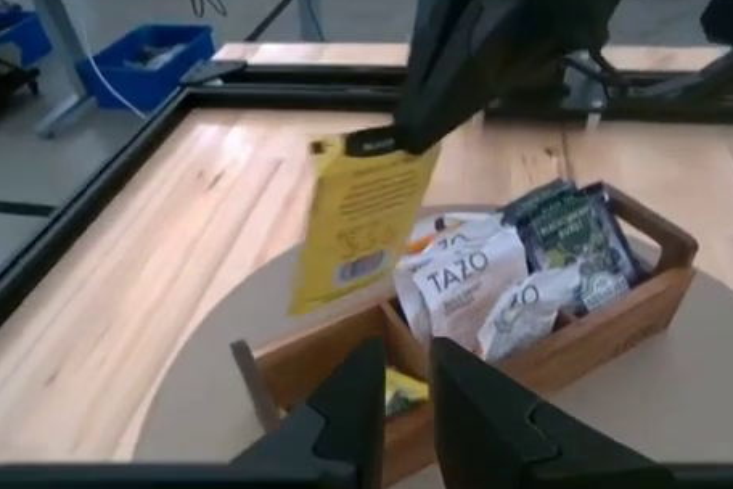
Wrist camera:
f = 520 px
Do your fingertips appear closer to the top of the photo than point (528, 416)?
Yes.
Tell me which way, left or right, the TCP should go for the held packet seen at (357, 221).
Left.
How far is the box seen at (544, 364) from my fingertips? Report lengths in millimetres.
168 millimetres.
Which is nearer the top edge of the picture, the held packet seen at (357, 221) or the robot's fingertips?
The held packet seen at (357, 221).
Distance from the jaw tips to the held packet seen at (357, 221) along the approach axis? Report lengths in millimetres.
88 millimetres.
